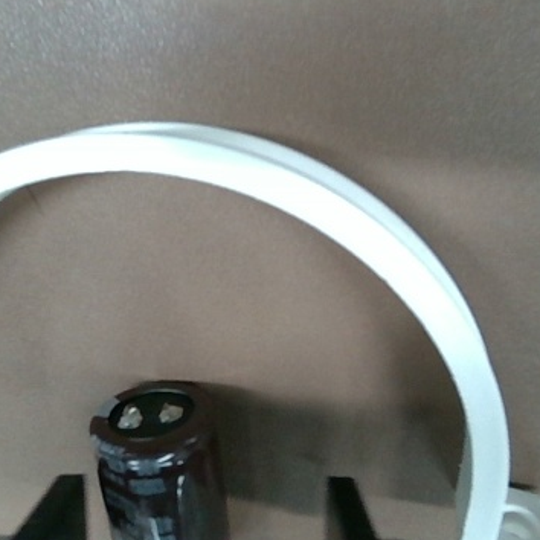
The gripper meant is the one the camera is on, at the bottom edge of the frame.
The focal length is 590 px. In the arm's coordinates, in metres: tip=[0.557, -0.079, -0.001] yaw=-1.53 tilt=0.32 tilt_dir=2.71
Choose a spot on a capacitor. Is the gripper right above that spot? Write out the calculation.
Capacitor: at (160, 502)
Spot straight below the gripper: (204, 523)
Gap right in the image ≈ -0.005 m
Gap up in the image ≈ 0.025 m
Image right, in the arm's axes = (cos(yaw), sin(yaw)) = (cos(-1.53), sin(-1.53)) = (0.041, -0.999)
Image up, in the arm's axes = (-sin(yaw), cos(yaw)) = (0.999, 0.041)
Move = gap right × image right + gap up × image up = -0.005 × (0.041, -0.999) + 0.025 × (0.999, 0.041) = (0.025, 0.006) m
Target = tip + move = (0.557, -0.079) + (0.025, 0.006) = (0.582, -0.073) m
Length of the move = √(0.025² + 0.006²) = 0.026 m
Lined up (within 0.02 m)? 0.026 ≥ 0.02, so no
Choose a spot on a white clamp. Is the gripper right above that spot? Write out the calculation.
White clamp: at (206, 173)
Spot straight below the gripper: (204, 523)
Gap right in the image ≈ 0.009 m
Gap up in the image ≈ 0.100 m
Image right, in the arm's axes = (cos(yaw), sin(yaw)) = (cos(-1.53), sin(-1.53)) = (0.041, -0.999)
Image up, in the arm's axes = (-sin(yaw), cos(yaw)) = (0.999, 0.041)
Move = gap right × image right + gap up × image up = 0.009 × (0.041, -0.999) + 0.100 × (0.999, 0.041) = (0.100, -0.005) m
Target = tip + move = (0.557, -0.079) + (0.100, -0.005) = (0.657, -0.084) m
Length of the move = √(0.100² + (-0.005)²) = 0.100 m
Lined up (within 0.02 m)? 0.100 ≥ 0.02, so no
